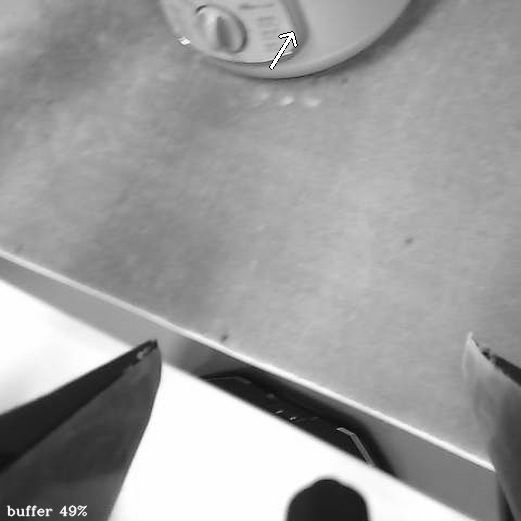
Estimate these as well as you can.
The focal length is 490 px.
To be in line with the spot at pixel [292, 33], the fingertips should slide 21 mm left.
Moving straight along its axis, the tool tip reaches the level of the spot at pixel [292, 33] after 290 mm.
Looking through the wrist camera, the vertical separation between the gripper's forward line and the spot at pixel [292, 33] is 97 mm up.
